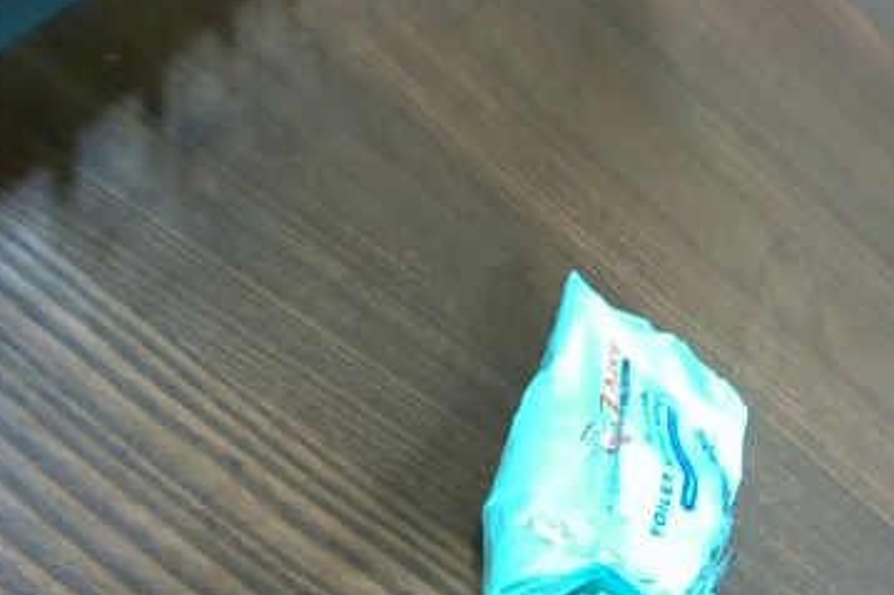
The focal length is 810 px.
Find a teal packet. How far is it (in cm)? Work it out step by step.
Pixel: (606, 514)
Endpoints: (504, 456), (728, 531)
Span in pixels = √((728 − 504)² + (531 − 456)²) = 236 px
Real span ≈ 6.5 cm
Depth = focal length × real span / span in pixels = 810 × 6.5 / 236 = 22.3 cm
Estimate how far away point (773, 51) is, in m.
0.454
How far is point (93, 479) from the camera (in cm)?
18.0
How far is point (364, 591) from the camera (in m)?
0.202
